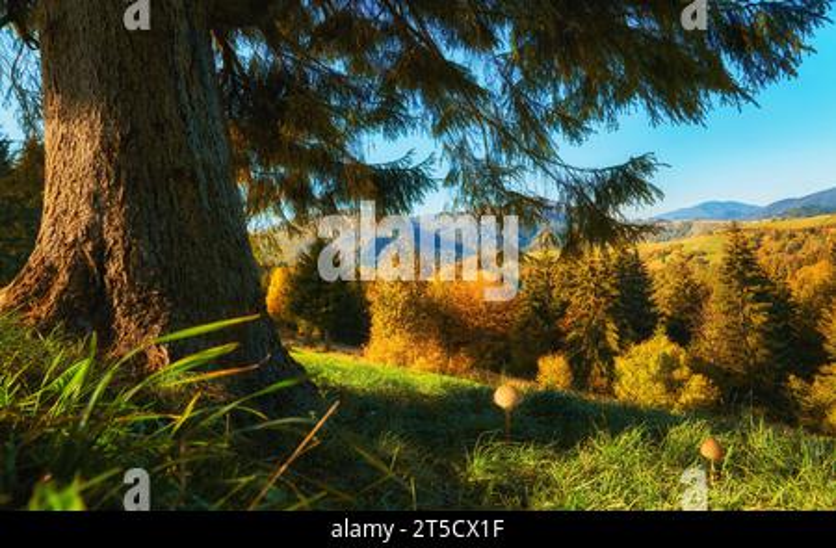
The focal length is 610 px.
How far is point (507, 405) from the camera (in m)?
3.035
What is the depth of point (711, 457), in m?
2.519
